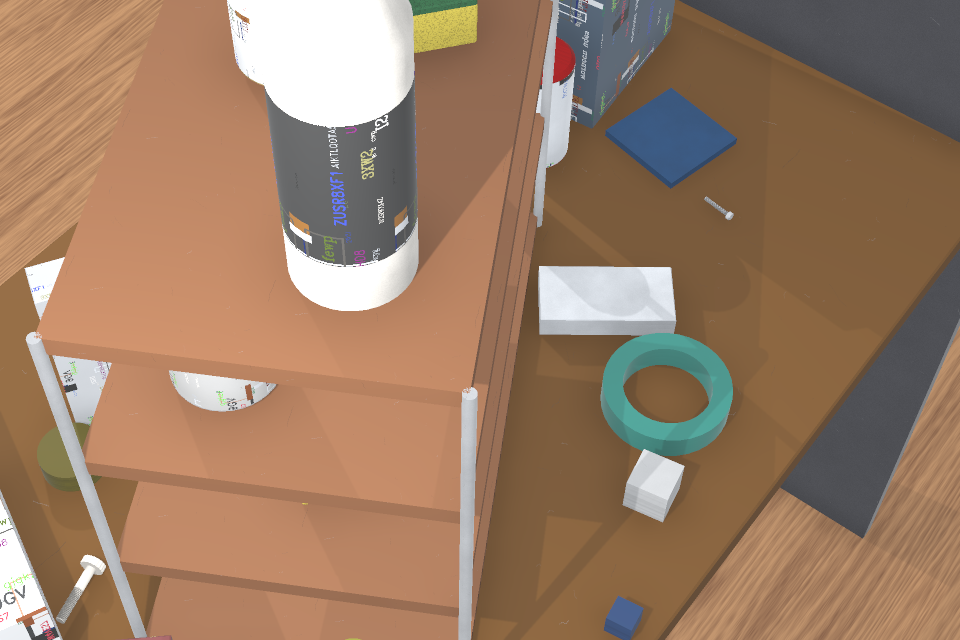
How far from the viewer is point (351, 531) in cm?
109.9

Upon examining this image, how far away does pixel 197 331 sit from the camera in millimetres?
877

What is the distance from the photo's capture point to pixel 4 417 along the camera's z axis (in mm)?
1323

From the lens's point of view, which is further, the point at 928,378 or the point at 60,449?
the point at 928,378

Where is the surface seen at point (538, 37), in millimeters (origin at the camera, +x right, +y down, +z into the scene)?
(45, -218, 1211)

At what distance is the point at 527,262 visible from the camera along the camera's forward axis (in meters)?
1.413

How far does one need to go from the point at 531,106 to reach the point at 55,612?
1.754 feet

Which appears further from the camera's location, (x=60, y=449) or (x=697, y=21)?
(x=697, y=21)

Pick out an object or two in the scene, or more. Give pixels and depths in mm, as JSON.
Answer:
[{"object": "bolt", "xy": [80, 586], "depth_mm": 1216}, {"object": "cube", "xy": [653, 485], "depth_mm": 1253}]

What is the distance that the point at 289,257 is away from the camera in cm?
88.2

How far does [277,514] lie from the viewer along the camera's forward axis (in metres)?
1.106

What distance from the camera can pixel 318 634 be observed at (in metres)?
1.193

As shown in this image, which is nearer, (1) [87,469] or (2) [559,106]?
(1) [87,469]

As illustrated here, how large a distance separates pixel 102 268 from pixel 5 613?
0.292 meters

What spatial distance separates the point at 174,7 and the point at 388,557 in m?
0.399

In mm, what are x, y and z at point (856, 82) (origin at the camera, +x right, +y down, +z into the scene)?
(375, -237, 1564)

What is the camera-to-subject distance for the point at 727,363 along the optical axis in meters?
1.369

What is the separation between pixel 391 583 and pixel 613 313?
391 mm
